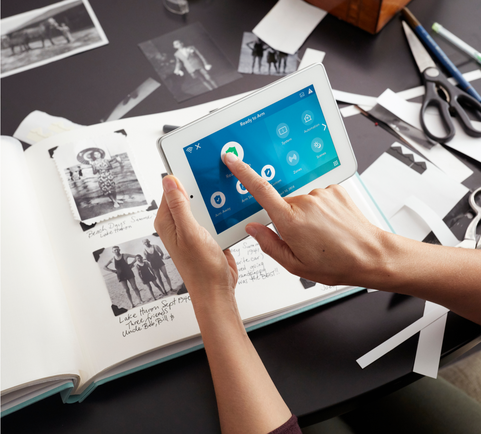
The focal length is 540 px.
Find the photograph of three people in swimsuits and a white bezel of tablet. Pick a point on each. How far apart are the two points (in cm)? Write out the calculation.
Photograph of three people in swimsuits: at (138, 272), depth ≈ 61.7 cm
White bezel of tablet: at (240, 112), depth ≈ 56.6 cm
Offset across the image ≈ 21.0 cm
Depth offset = 61.7 - 56.6 = 5.1 cm
Distance = √(offset across the image² + depth offset²) = √(21.0² + 5.1²) = 21.6 cm
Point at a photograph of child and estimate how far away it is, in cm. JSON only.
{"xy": [188, 62], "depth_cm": 78.8}
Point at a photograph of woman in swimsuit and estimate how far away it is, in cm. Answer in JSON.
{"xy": [99, 176], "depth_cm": 66.1}
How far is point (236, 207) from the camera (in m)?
0.583
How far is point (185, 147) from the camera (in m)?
0.549
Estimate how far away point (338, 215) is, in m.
0.556
